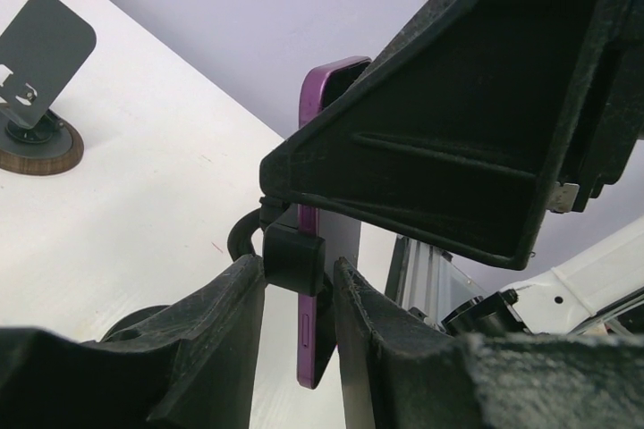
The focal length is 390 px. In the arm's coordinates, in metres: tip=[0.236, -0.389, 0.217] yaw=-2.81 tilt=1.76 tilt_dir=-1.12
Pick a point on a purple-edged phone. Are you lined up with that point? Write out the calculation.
Purple-edged phone: at (328, 79)
Going straight down, the gripper lands at: (297, 261)
Offset right in the image: about -0.025 m, ignoring height (the point only appears right of the landing spot because of the viewpoint)
Offset up in the image: about 0.017 m
Image right, in the arm's axes = (cos(yaw), sin(yaw)) = (cos(-2.81), sin(-2.81)) = (-0.946, -0.326)
Image up, in the arm's axes = (-sin(yaw), cos(yaw)) = (0.326, -0.946)
Move = offset right * image right + offset up * image up = -0.025 * (-0.946, -0.326) + 0.017 * (0.326, -0.946) = (0.029, -0.008) m
New position = tip + move = (0.236, -0.389) + (0.029, -0.008) = (0.265, -0.397) m
Distance to move = sqrt(0.029^2 + (-0.008)^2) = 0.030 m
Lined up (within 0.02 m)? 0.030 >= 0.02, so no
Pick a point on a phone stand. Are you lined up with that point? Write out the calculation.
Phone stand: at (34, 71)
Going straight down, the gripper lands at: (297, 261)
Offset right in the image: about -0.191 m
Offset up in the image: about 0.212 m
Image right, in the arm's axes = (cos(yaw), sin(yaw)) = (cos(-2.81), sin(-2.81)) = (-0.946, -0.326)
Image up, in the arm's axes = (-sin(yaw), cos(yaw)) = (0.326, -0.946)
Move = offset right * image right + offset up * image up = -0.191 * (-0.946, -0.326) + 0.212 * (0.326, -0.946) = (0.250, -0.138) m
New position = tip + move = (0.236, -0.389) + (0.250, -0.138) = (0.486, -0.527) m
Distance to move = sqrt(0.250^2 + (-0.138)^2) = 0.286 m
Lined up (within 0.02 m)? 0.286 >= 0.02, so no
